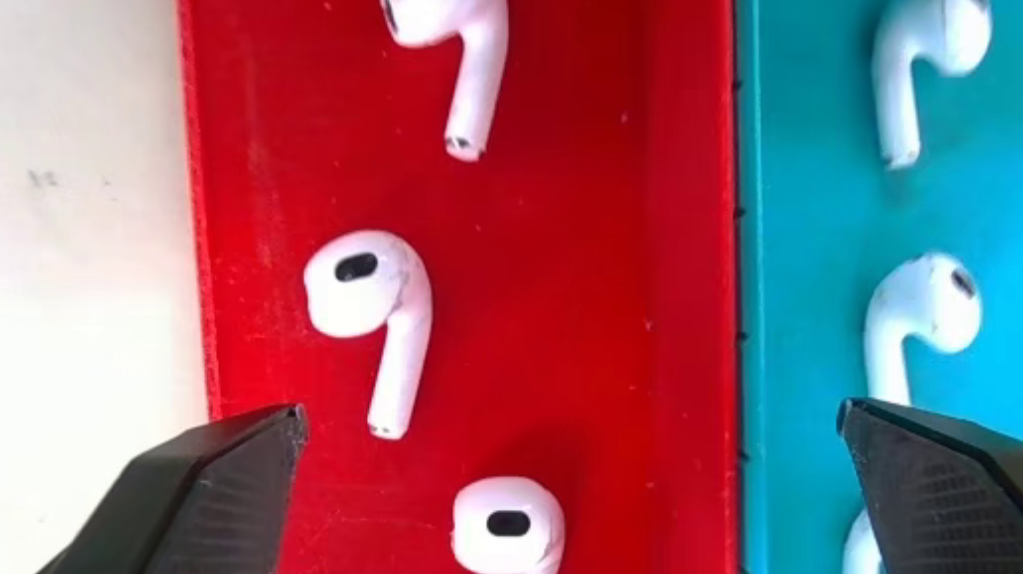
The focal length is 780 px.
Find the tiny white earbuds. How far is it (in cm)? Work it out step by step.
Location: (376, 294)
Endpoints: (336, 238), (418, 386)
Size in pixels = sqrt((418 - 336)^2 + (386 - 238)^2) = 169 px
Physical size: about 3.2 cm
Distance = focal length * physical size / size in pixels = 780 * 3.2 / 169 = 14.8 cm
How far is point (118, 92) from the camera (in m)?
0.146
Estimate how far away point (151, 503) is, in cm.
6.9
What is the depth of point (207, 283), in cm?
14.6
